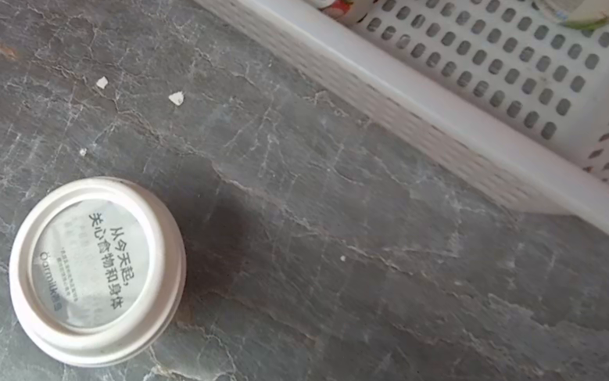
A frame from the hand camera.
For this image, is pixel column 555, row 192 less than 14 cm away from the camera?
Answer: No
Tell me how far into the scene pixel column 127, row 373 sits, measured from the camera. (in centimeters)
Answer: 25.8 cm
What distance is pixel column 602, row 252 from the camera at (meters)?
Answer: 0.301 m
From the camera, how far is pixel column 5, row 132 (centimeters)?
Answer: 28.7 cm
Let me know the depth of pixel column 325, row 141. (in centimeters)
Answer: 30.5 cm
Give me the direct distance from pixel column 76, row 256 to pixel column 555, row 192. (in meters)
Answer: 0.175 m
